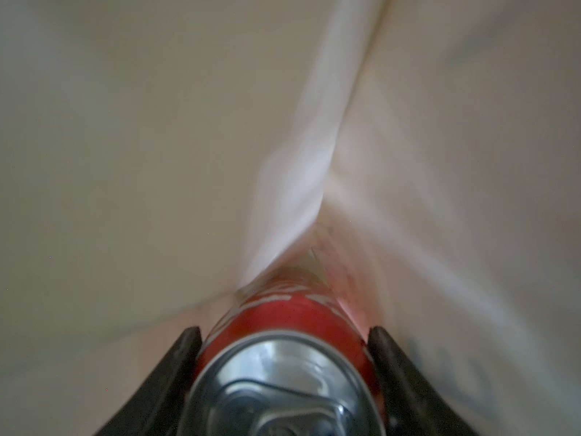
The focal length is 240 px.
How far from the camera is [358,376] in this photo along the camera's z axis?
0.229 feet

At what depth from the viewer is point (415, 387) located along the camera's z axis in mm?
66

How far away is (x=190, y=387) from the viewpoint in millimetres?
79

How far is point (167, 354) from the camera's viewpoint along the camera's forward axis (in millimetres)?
80

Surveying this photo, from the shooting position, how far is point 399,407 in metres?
0.074

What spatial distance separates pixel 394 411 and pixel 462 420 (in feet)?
0.084

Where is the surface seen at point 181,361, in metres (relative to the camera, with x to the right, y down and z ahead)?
(-0.034, 0.041, 0.077)

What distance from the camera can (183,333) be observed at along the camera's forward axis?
0.091 meters

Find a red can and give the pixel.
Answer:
(285, 321)

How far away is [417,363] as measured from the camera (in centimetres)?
16.5

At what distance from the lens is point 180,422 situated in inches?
2.80

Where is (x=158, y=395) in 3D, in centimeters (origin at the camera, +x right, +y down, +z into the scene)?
(-3.5, 4.3, 6.6)
